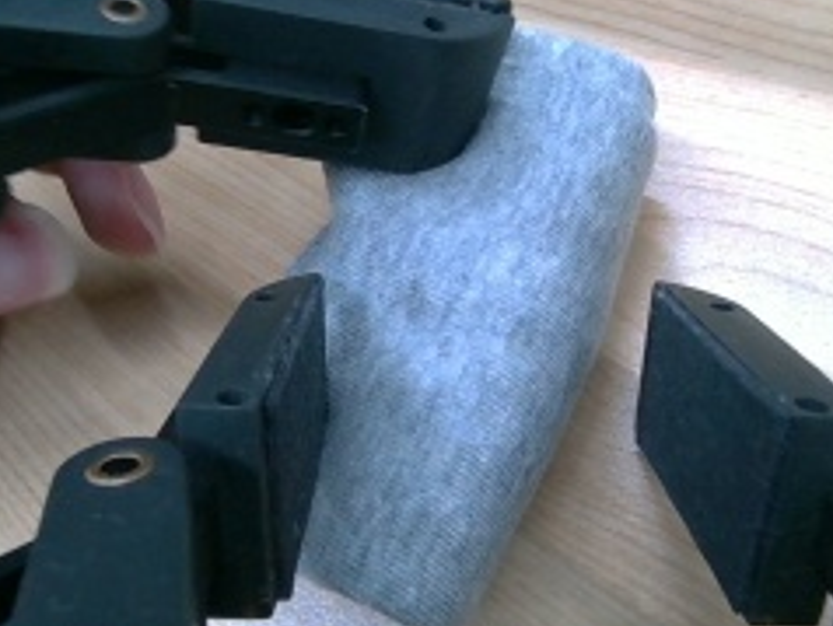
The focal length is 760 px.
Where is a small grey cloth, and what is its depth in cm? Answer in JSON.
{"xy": [467, 253], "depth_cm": 10.2}
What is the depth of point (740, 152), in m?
0.126
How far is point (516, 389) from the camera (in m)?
0.089
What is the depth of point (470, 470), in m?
0.082
